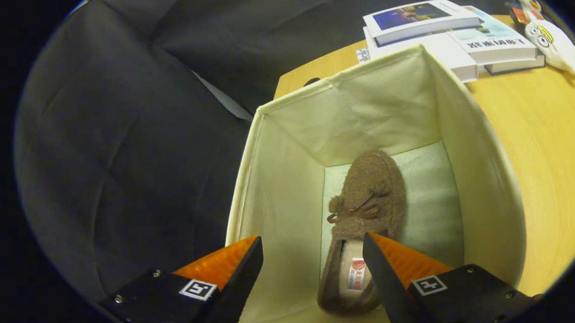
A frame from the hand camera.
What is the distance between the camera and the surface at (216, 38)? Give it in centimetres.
57.4 cm
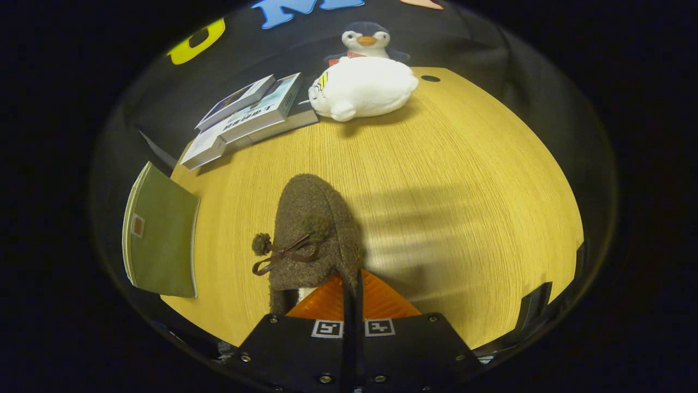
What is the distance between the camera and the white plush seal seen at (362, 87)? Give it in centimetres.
21.3 cm
